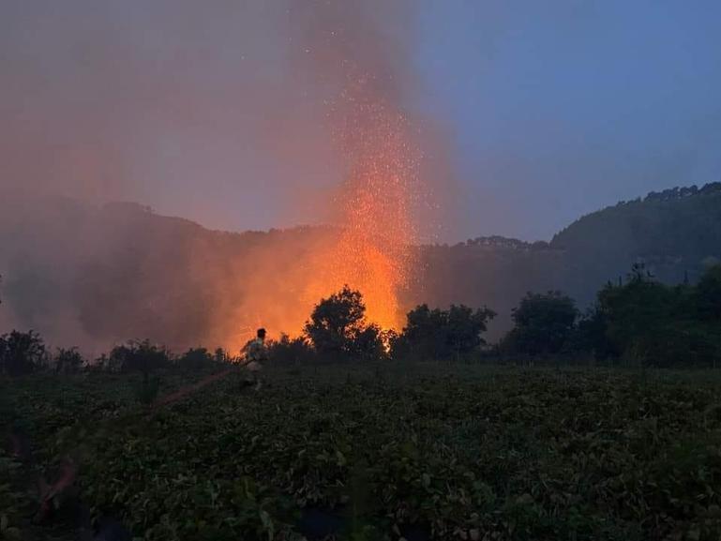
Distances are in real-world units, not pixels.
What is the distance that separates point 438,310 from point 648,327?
88.4 feet

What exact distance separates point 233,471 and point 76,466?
3356mm

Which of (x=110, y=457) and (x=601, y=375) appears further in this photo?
(x=601, y=375)

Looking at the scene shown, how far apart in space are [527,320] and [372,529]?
62195 mm

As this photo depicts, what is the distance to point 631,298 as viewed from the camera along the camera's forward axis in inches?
2012

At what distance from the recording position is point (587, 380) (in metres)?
22.4

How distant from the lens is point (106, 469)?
33.4ft

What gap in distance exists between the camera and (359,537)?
6198mm

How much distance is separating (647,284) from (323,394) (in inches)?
1627

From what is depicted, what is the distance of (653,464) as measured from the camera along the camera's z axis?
7.91 meters

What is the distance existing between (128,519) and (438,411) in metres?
8.89

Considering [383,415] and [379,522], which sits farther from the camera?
[383,415]

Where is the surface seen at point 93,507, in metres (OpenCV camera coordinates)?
(-4.44, 3.94, 9.58)

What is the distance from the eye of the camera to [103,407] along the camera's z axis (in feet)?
67.8

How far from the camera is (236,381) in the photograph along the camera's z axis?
27363mm

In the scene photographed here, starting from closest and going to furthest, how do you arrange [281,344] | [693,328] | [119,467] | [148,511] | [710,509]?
[710,509]
[148,511]
[119,467]
[693,328]
[281,344]

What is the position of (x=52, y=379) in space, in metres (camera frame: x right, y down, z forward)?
(-21.18, 7.48, 39.61)

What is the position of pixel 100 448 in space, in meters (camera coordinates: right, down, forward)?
(-5.27, 3.62, 11.71)

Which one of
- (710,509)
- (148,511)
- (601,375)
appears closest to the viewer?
(710,509)

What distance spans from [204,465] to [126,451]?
1522 mm

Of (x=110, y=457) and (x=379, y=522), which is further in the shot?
(x=110, y=457)

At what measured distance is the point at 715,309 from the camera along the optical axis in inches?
1966

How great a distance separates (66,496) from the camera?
10488 millimetres
